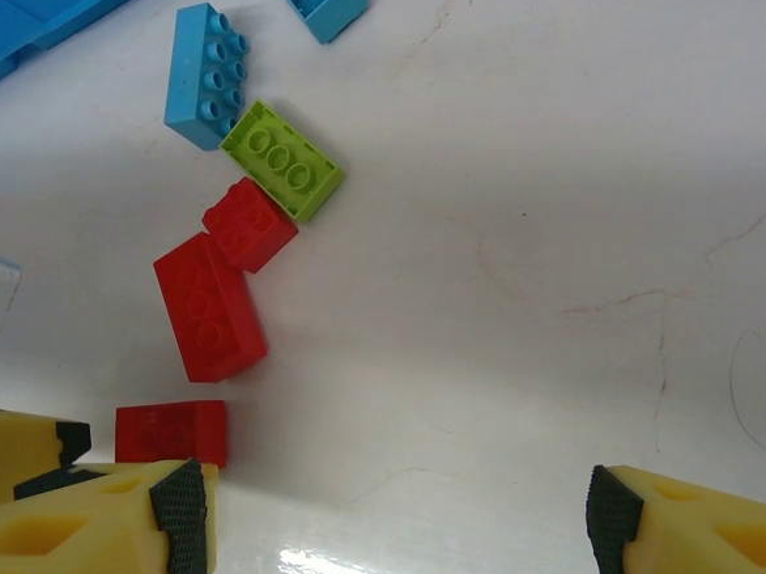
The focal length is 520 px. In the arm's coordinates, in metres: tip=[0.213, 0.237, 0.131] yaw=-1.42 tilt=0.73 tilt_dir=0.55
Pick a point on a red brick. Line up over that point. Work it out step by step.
Red brick: at (167, 433)
Where the gripper would land: (492, 446)
Error right in the image ≈ -0.142 m
Error up in the image ≈ 0.001 m
Image right, in the arm's axes = (cos(yaw), sin(yaw)) = (cos(-1.42), sin(-1.42)) = (0.150, -0.989)
Image up, in the arm's axes = (-sin(yaw), cos(yaw)) = (0.989, 0.150)
Move = error right * image right + error up * image up = -0.142 * (0.150, -0.989) + 0.001 * (0.989, 0.150) = (-0.020, 0.141) m
New position = tip + move = (0.213, 0.237) + (-0.020, 0.141) = (0.193, 0.378) m
Length of the move = sqrt((-0.020)^2 + 0.141^2) = 0.142 m
Already lined up (within 0.02 m)? 0.142 >= 0.02, so no
